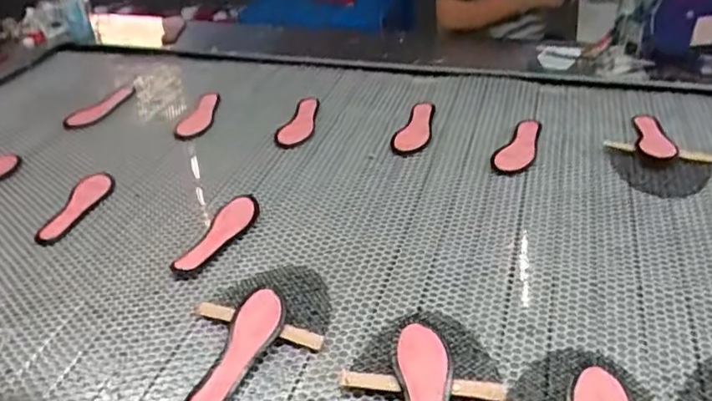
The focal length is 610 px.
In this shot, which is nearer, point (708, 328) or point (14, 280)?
point (708, 328)

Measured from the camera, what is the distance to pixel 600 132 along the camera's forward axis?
1.34 meters

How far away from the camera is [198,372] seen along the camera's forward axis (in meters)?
0.87

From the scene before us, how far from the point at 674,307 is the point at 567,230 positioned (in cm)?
23.1

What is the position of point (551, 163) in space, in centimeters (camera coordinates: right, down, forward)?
(40.9, -7.8, 127.2)

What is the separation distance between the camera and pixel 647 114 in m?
1.42

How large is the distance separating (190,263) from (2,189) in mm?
566

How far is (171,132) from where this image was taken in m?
1.50

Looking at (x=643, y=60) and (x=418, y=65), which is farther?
(x=418, y=65)

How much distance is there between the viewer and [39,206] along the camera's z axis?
1.24 m

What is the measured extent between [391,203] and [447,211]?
0.360 ft

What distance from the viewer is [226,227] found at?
113.1cm

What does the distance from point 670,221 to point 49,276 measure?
1106 millimetres

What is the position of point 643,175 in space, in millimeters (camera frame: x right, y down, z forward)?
(572, -49, 1215)

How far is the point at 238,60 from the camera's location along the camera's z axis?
1.79 meters

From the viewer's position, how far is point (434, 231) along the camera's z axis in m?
1.12

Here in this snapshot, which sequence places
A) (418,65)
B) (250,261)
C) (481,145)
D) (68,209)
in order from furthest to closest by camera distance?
(418,65) → (481,145) → (68,209) → (250,261)

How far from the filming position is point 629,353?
86.2 centimetres

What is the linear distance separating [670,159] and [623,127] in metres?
0.14

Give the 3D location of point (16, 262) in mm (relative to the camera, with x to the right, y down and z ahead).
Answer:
(-604, 111, 1084)

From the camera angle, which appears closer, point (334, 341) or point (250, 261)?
point (334, 341)

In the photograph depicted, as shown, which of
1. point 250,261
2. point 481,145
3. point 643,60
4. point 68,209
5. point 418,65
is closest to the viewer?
point 250,261

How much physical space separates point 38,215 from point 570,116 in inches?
46.72
